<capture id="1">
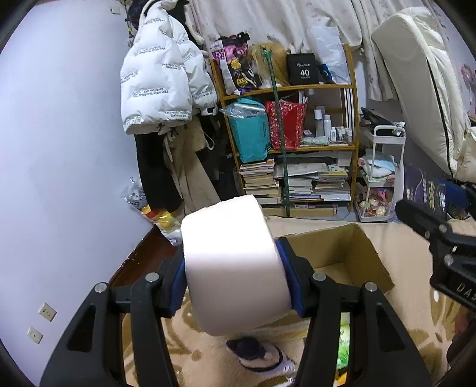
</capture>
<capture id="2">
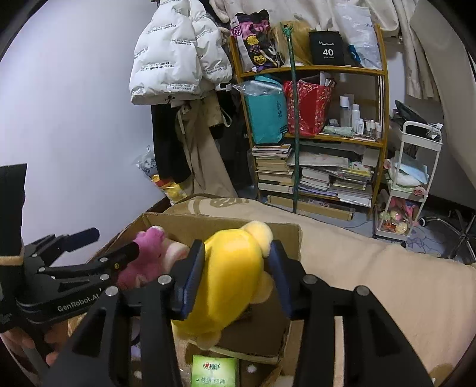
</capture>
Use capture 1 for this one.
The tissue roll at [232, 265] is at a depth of 8.7 cm.
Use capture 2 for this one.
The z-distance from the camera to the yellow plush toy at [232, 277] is 9.6 cm.
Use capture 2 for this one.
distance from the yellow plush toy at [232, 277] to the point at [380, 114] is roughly 102.1 cm
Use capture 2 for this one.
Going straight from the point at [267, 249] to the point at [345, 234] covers 28.5 cm.
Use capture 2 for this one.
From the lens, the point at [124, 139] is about 90.7 cm away.
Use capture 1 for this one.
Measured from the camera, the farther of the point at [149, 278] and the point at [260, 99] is the point at [260, 99].
